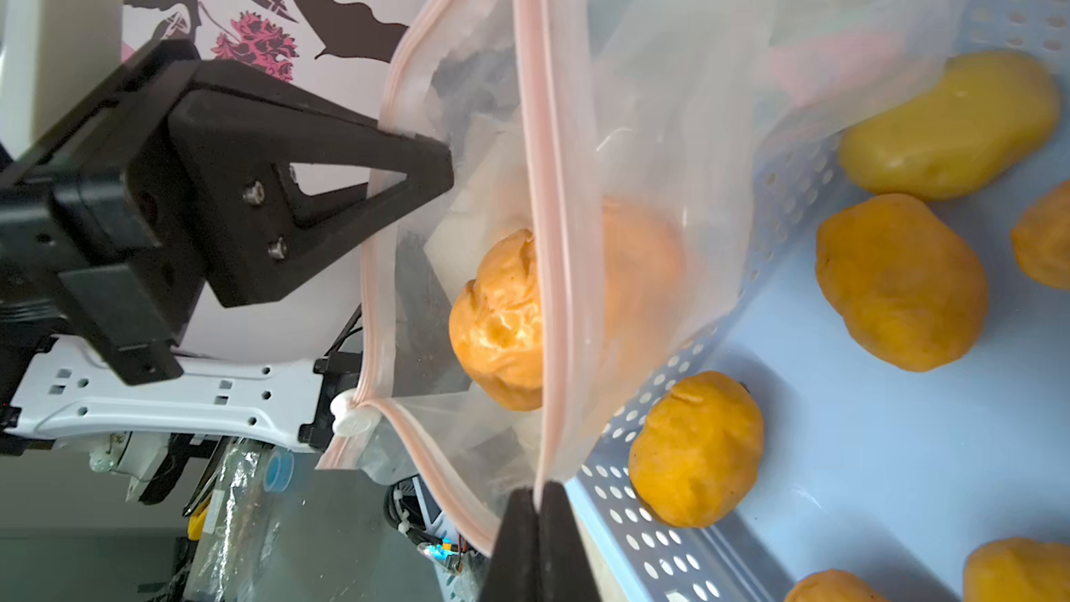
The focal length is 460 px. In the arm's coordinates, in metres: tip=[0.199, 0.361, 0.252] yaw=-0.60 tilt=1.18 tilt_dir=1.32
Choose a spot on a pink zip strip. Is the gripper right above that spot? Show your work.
Pink zip strip: at (538, 140)
Where the gripper would land: (830, 558)
Error right in the image: about 0.028 m (measured in the arm's xy plane; from this camera angle, the point appears left of the landing spot)
Error up in the image: about 0.054 m
Image right, in the arm's axes = (cos(yaw), sin(yaw)) = (cos(-0.60), sin(-0.60)) = (0.825, -0.565)
Image up, in the arm's axes = (-sin(yaw), cos(yaw)) = (0.565, 0.825)
Move = error right * image right + error up * image up = 0.028 * (0.825, -0.565) + 0.054 * (0.565, 0.825) = (0.054, 0.029) m
Goal = tip + move = (0.199, 0.361) + (0.054, 0.029) = (0.253, 0.390) m
Distance to move = sqrt(0.054^2 + 0.029^2) = 0.061 m
Lined up (within 0.02 m)? 0.061 >= 0.02, so no
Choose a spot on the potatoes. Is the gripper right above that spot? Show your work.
Potatoes: at (902, 282)
Where the gripper would land: (830, 558)
Error right in the image: about 0.077 m
Error up in the image: about 0.101 m
Image right, in the arm's axes = (cos(yaw), sin(yaw)) = (cos(-0.60), sin(-0.60)) = (0.825, -0.565)
Image up, in the arm's axes = (-sin(yaw), cos(yaw)) = (0.565, 0.825)
Move = error right * image right + error up * image up = 0.077 * (0.825, -0.565) + 0.101 * (0.565, 0.825) = (0.121, 0.040) m
Goal = tip + move = (0.199, 0.361) + (0.121, 0.040) = (0.320, 0.401) m
Distance to move = sqrt(0.121^2 + 0.040^2) = 0.127 m
Lined up (within 0.02 m)? 0.127 >= 0.02, so no
